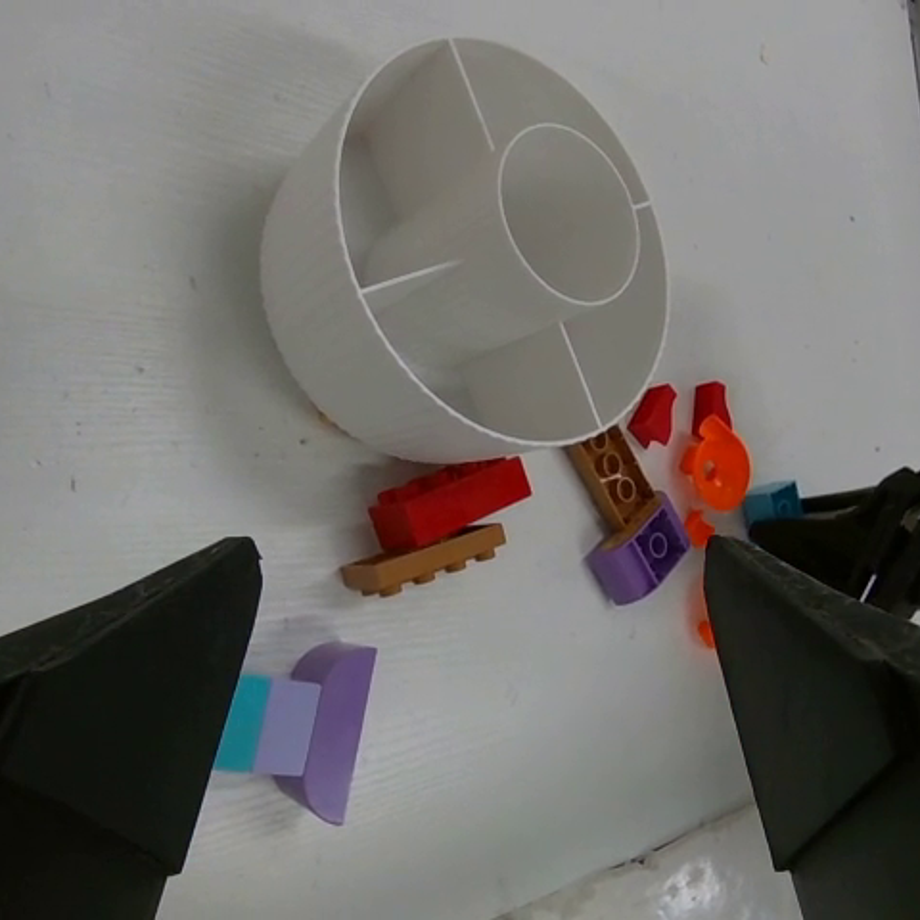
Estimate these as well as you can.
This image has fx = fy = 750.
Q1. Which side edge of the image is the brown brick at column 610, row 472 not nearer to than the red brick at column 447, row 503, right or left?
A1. left

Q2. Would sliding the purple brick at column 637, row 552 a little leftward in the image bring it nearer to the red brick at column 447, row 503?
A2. yes

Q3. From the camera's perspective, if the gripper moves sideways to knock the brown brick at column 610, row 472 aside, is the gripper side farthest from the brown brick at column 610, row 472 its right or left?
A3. left

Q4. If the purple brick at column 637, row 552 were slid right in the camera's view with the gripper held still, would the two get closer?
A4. no

